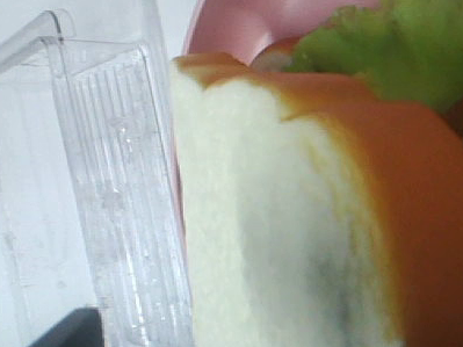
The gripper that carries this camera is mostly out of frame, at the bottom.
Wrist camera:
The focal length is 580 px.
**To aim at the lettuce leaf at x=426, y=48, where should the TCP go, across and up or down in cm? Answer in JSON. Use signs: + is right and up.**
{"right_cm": 4.2, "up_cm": 5.3}

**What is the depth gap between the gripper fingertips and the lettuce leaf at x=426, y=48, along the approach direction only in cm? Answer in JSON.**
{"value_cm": 4.5}

